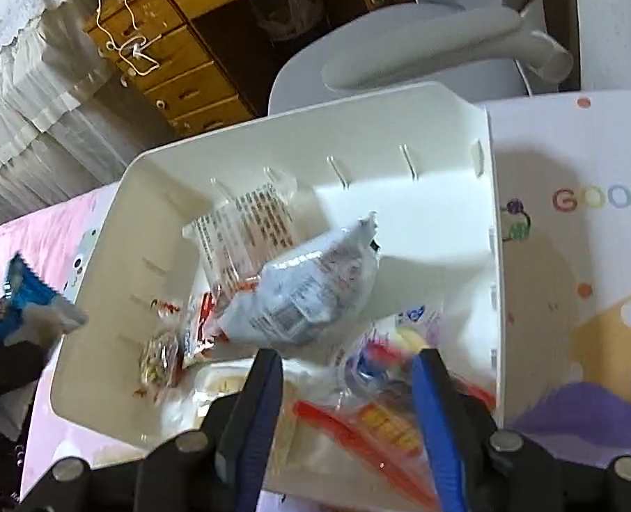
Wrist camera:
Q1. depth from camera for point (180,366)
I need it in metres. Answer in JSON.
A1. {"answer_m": 0.330}

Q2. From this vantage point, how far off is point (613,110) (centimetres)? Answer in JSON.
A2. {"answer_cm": 27.9}

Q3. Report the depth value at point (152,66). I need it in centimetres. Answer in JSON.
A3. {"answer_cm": 121.0}

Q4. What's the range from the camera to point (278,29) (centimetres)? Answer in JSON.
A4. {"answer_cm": 137.5}

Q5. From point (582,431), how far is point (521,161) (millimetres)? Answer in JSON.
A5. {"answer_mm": 204}

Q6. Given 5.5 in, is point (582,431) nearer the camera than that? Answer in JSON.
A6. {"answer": false}

